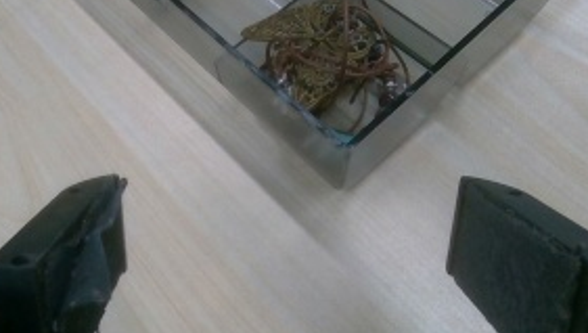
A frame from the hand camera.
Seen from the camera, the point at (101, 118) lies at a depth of 0.18m.
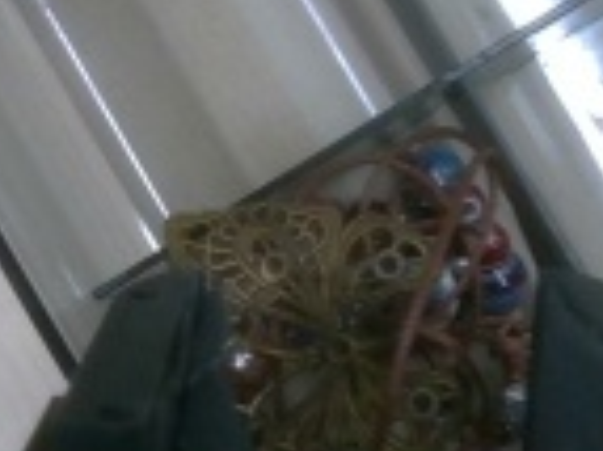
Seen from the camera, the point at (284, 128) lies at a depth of 0.15m.
